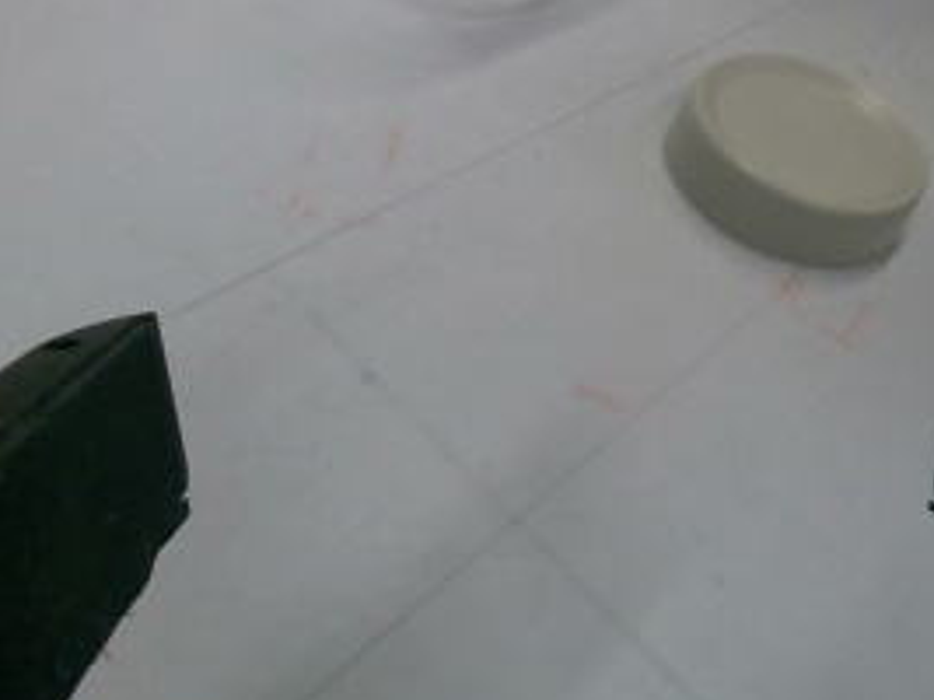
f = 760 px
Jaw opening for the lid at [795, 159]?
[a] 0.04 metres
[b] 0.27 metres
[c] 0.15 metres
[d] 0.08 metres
d
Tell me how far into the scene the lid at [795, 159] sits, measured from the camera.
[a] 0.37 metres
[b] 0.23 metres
b
